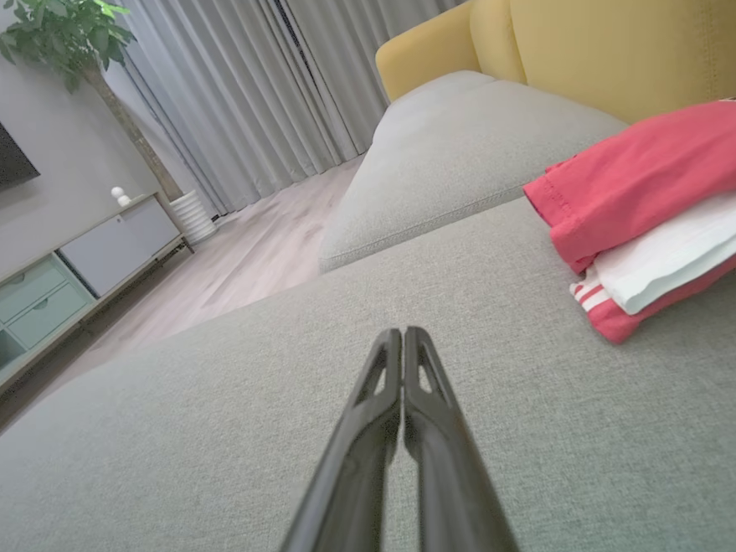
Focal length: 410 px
Quick one: the surface at (59, 210) or the TV cabinet at pixel (12, 309), which is farther out from the camera?
Answer:
the surface at (59, 210)
In this image, is the surface at (731, 31) over 0.2 metres away from the camera? Yes or no?
Answer:
yes
Estimate how far from the lens the surface at (114, 220) is. Measure in m.
Answer:
2.61 metres
Which of these two is further from the camera: the surface at (272, 35), the surface at (52, 143)?
Answer:
the surface at (272, 35)
